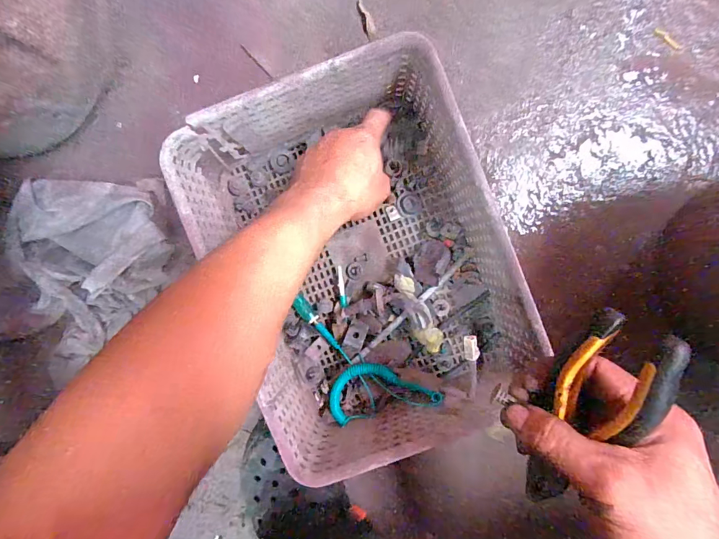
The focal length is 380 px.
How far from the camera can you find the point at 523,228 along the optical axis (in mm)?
424

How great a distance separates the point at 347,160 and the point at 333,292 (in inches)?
6.69

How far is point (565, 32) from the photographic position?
40.7 centimetres

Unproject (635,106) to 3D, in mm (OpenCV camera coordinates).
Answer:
(296, -175, 402)

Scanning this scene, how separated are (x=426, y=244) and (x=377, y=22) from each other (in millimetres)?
255

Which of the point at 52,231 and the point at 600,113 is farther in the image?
the point at 52,231

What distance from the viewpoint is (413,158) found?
42.0cm

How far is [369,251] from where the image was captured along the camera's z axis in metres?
0.433

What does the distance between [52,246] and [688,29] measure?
2.495 feet

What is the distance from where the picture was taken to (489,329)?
17.07 inches

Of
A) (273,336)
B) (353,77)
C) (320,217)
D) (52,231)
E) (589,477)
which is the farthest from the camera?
(52,231)

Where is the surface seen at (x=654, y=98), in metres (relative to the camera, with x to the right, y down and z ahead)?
(0.315, -0.182, 0.401)

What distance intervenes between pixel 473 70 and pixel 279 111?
0.750ft

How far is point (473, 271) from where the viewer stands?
1.381 ft

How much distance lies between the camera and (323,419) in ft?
1.437

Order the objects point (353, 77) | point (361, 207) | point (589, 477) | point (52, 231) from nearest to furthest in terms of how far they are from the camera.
point (589, 477)
point (361, 207)
point (353, 77)
point (52, 231)

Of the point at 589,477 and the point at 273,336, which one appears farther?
the point at 273,336

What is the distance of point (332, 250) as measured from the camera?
16.91 inches

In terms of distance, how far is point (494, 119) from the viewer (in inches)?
16.62

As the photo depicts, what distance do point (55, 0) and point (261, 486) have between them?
542 mm

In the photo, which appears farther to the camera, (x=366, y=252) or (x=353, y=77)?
(x=366, y=252)

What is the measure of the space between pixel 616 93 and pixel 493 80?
128 millimetres

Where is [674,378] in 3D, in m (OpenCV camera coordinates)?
(0.143, 0.050, 0.170)
